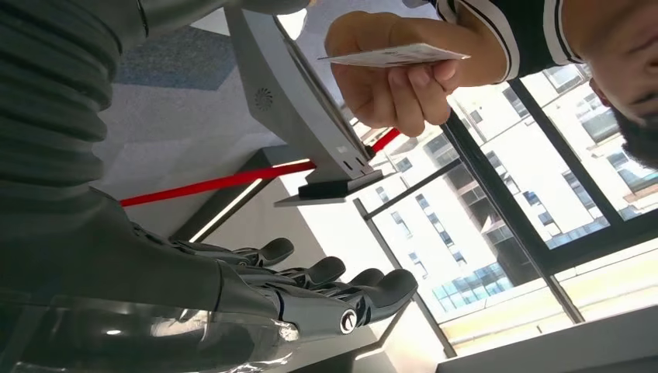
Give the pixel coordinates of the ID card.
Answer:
[394,54]

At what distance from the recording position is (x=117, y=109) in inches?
68.21
